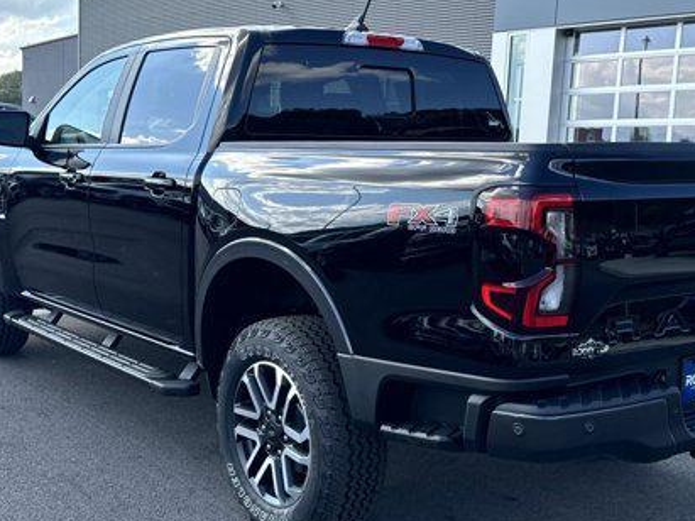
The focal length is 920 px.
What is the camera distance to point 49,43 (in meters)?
49.0

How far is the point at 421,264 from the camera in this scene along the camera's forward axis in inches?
109

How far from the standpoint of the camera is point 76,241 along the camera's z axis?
15.5 feet

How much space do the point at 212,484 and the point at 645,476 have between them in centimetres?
193

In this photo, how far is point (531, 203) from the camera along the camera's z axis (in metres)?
2.52

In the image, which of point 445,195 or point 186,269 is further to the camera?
point 186,269

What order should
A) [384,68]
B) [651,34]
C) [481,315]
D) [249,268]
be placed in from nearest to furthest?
1. [481,315]
2. [249,268]
3. [384,68]
4. [651,34]

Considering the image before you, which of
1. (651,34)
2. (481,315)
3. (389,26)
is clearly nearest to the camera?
(481,315)

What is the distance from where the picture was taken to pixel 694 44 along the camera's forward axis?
1614cm

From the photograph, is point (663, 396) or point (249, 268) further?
point (249, 268)

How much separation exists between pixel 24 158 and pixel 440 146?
3277 mm

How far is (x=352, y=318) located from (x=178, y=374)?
4.29 ft

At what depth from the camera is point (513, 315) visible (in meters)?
2.57

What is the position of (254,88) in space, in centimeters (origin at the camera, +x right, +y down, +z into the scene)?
(-39, -73, 394)

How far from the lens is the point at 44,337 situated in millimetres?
5003

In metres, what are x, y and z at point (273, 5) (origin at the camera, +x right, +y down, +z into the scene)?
(-2.29, -7.84, 28.65)

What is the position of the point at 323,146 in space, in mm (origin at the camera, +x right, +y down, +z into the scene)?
(-82, -400, 3239)

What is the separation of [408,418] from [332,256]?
59cm

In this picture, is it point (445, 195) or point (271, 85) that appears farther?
point (271, 85)

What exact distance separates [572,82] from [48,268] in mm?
14998

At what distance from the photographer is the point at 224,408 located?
3.67m

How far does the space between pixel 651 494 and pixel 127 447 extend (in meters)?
2.39

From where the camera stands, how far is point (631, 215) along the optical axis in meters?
2.69
